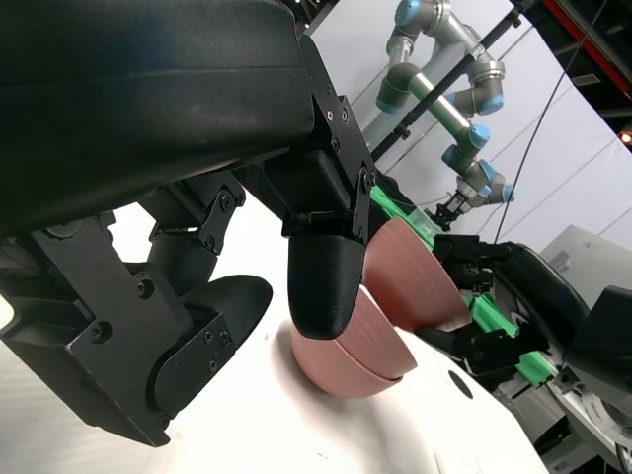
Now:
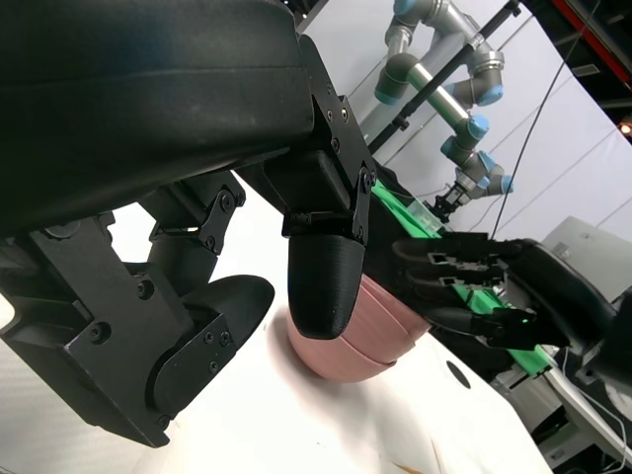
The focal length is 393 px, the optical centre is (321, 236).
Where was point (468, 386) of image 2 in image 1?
[470, 396]
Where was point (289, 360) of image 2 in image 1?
[292, 372]
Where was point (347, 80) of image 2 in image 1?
[349, 89]
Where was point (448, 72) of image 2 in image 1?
[449, 82]
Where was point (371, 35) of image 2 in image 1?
[373, 45]
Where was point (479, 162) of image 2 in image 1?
[480, 171]
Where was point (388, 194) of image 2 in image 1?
[389, 202]
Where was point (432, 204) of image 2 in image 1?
[433, 213]
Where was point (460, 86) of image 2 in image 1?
[461, 95]
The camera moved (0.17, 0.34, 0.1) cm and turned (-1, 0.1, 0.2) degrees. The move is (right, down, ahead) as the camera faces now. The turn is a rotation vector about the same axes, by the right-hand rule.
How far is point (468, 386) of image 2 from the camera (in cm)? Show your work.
Same point in image 1: (470, 396)
Lens distortion: small
Corrected for the turn = (470, 396) rotated by (1, -0.1, -0.2) degrees = (469, 387)
Shift in x = 469 - 468 = 1 px, too small to triangulate
Depth by eye ~ 68.7 cm
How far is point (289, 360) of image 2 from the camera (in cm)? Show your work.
Same point in image 1: (292, 372)
Lens distortion: small
Corrected for the turn = (292, 372) rotated by (1, -0.1, -0.2) degrees = (292, 364)
Shift in y = 364 - 360 = 4 px, too small to triangulate
Depth by eye ~ 34.5 cm
